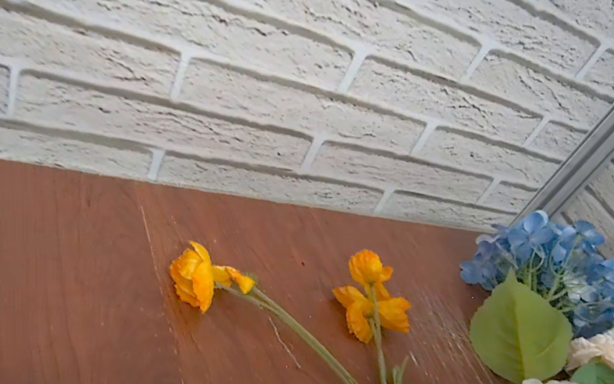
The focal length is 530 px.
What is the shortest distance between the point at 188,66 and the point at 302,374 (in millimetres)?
275

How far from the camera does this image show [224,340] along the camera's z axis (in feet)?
1.340

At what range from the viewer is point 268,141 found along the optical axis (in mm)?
576

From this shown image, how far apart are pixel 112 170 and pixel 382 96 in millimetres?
292

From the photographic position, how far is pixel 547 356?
536 millimetres

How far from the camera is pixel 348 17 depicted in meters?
0.529

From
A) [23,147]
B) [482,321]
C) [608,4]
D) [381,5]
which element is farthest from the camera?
[608,4]

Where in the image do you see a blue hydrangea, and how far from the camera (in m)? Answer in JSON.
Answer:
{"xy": [549, 260], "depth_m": 0.619}

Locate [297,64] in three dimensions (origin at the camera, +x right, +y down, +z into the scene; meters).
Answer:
(-0.012, -0.108, 0.536)

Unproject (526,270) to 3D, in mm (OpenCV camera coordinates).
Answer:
(249, 89, 621)

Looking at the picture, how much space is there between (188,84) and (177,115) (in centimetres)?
3.1

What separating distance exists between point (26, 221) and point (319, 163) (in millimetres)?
321

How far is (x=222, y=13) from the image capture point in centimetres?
47.9

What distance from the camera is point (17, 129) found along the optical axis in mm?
465

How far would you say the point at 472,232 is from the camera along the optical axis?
0.749 m

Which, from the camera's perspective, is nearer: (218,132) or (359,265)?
(359,265)

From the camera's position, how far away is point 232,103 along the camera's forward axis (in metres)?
0.534

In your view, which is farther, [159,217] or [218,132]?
[218,132]
